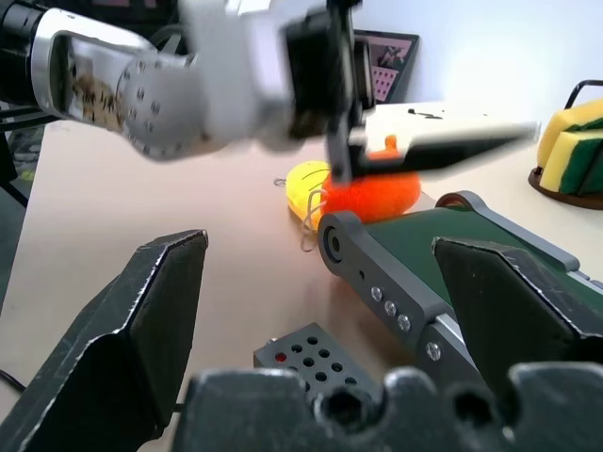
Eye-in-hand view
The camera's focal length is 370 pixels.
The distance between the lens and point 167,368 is 70 millimetres.
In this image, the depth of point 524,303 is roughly 67 millimetres.
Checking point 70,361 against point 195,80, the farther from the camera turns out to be point 195,80.
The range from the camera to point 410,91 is 895 millimetres.
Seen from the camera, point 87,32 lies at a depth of 208 millimetres.
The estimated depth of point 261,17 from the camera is 119 millimetres.
